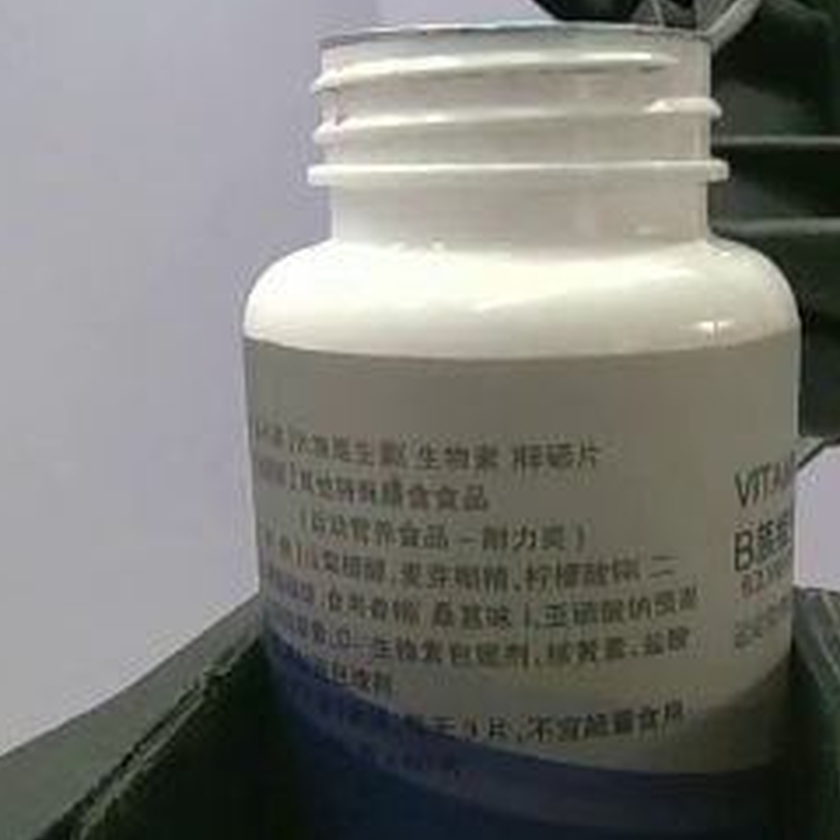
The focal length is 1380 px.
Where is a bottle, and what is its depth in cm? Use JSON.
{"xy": [519, 390], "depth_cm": 10.4}
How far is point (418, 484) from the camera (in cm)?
10.6
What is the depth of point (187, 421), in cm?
90.2
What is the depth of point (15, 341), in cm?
79.9
